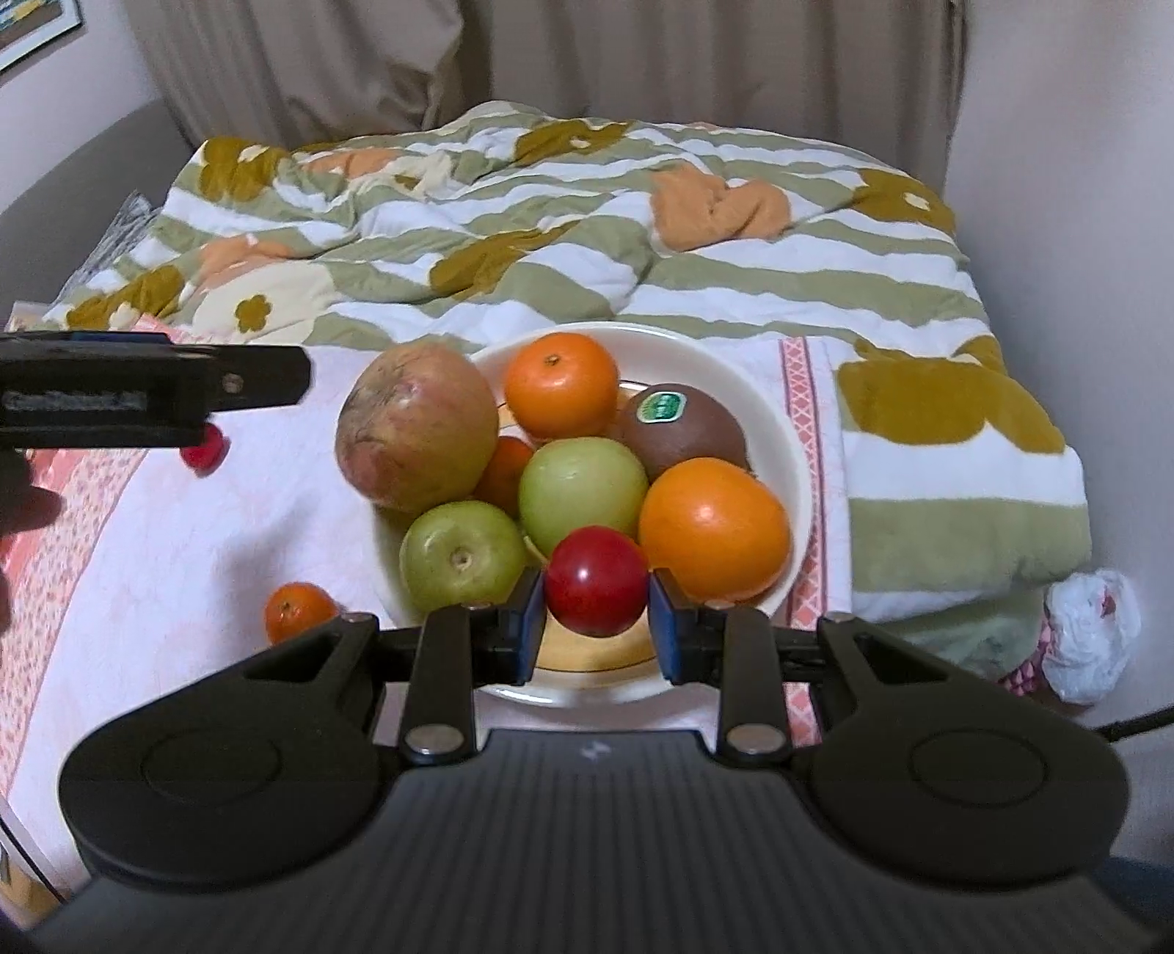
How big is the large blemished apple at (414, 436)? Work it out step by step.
True size ≈ 7.1 cm
Endpoints: (377, 507), (459, 353)
Apparent size = √((459 − 377)² + (507 − 353)²) = 174 px
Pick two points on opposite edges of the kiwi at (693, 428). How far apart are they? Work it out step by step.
True size ≈ 5.4 cm
Endpoints: (619, 437), (739, 424)
Apparent size = √((739 − 619)² + (437 − 424)²) = 121 px
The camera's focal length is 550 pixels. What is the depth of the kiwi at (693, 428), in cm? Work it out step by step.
Distance from the camera = focal length × true size / apparent size = 550 × 5.4 / 121 = 24.5 cm
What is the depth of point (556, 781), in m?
0.051
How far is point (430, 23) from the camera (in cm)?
90.0
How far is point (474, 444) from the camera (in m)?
0.213
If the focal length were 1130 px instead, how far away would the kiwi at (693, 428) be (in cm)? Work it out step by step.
Distance from the camera = focal length × true size / apparent size = 1130 × 5.4 / 121 = 50.4 cm
